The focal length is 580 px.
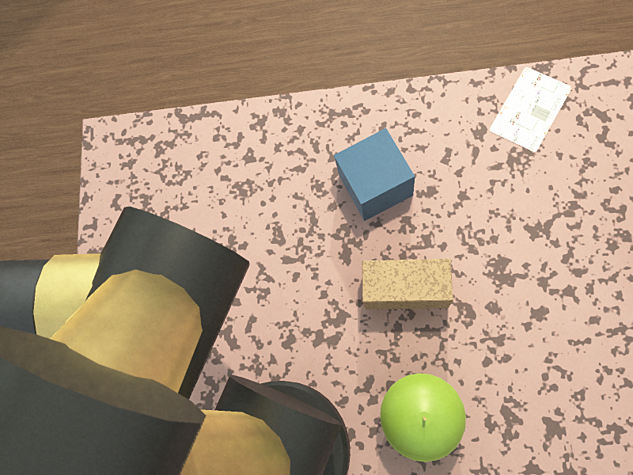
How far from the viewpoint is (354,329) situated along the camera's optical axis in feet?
1.941

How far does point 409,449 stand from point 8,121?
1.422 meters

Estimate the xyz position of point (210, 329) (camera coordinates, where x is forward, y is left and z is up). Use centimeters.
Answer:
(40.1, 7.3, -6.4)

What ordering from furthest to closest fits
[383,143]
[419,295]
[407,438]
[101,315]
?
[383,143] → [419,295] → [407,438] → [101,315]

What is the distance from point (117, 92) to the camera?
148.8cm

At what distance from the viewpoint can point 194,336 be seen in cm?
36.6

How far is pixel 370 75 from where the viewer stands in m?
1.407

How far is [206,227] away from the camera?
2.102ft

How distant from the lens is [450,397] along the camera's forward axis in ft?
1.667

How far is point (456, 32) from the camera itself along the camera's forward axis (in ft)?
4.613

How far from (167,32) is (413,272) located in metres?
1.220

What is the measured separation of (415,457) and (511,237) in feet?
0.785

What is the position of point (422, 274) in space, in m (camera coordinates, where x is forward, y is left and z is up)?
(0.544, -0.099, -0.034)

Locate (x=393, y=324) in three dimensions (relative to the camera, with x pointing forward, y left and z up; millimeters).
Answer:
(588, -78, -88)

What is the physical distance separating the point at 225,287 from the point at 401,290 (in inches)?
7.87

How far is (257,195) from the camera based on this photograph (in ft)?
2.108

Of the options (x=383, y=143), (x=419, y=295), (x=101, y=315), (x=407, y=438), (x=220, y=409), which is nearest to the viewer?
(x=101, y=315)

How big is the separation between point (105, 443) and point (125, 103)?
140.9cm

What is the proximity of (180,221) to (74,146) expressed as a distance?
3.154ft

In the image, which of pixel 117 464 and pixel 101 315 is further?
pixel 101 315

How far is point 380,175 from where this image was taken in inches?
22.35

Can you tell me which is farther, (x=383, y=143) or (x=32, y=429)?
(x=383, y=143)
